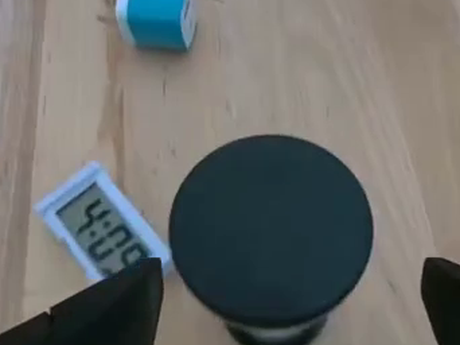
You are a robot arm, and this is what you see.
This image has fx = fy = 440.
How much distance separates the camera from the black disc at (x=269, y=216)? I need it in centimeters. Round it.
Answer: 11
